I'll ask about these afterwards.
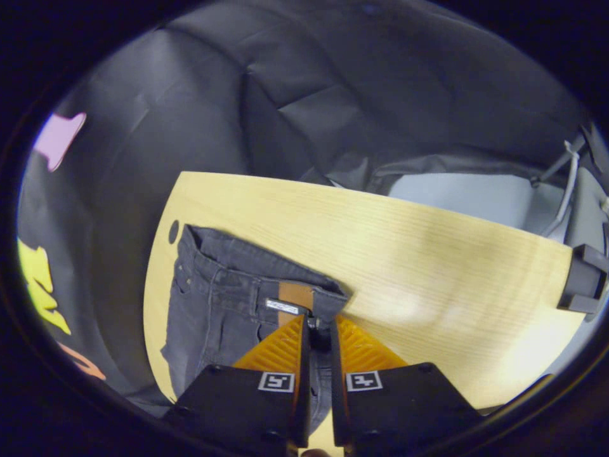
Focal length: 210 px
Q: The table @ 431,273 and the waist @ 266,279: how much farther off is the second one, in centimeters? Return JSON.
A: {"answer_cm": 4.9}
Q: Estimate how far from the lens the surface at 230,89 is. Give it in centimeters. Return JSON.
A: {"answer_cm": 42.8}
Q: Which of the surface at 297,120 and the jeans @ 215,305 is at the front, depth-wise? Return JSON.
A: {"answer": "jeans @ 215,305"}
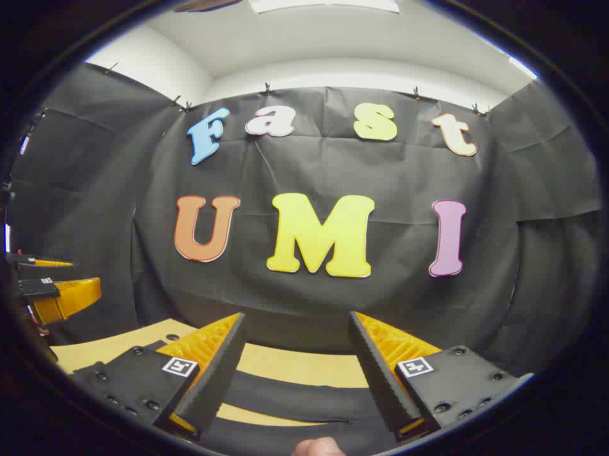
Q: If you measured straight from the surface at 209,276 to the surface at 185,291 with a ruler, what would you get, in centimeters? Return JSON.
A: {"answer_cm": 14.9}
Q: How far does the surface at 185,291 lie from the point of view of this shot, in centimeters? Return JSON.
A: {"answer_cm": 69.2}
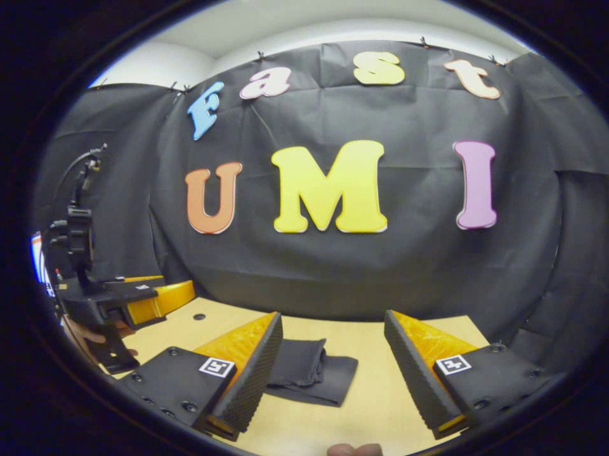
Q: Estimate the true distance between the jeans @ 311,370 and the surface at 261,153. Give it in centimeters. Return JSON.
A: {"answer_cm": 75.1}
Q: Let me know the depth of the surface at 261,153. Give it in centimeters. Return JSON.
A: {"answer_cm": 66.3}
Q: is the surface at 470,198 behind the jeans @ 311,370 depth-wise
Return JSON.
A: {"answer": true}
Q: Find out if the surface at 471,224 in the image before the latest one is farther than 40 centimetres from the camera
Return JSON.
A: {"answer": true}
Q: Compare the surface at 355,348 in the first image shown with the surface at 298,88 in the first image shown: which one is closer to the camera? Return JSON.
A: {"answer": "surface at 355,348 in the first image shown"}
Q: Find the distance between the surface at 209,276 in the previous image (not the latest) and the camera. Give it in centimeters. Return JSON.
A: {"answer_cm": 69.3}
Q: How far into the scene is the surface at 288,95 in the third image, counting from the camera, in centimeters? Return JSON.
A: {"answer_cm": 61.5}
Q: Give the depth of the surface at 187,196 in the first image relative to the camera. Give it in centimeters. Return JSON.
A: {"answer_cm": 37.0}
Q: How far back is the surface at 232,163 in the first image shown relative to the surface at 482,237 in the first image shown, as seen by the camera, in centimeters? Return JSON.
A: {"answer_cm": 45.1}
